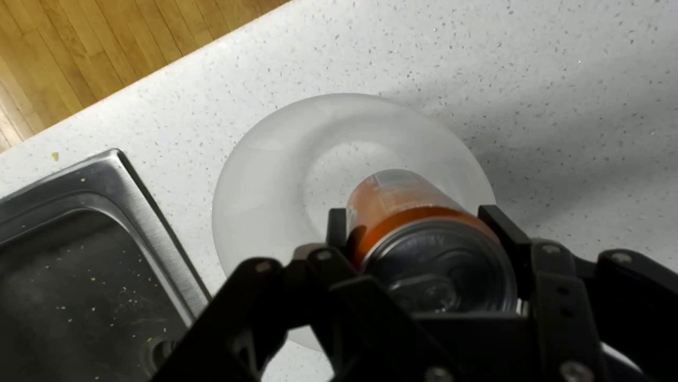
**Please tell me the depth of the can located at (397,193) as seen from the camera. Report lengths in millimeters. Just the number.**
159

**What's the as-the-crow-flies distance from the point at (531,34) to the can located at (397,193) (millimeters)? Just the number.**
218

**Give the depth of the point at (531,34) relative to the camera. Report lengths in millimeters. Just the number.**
295

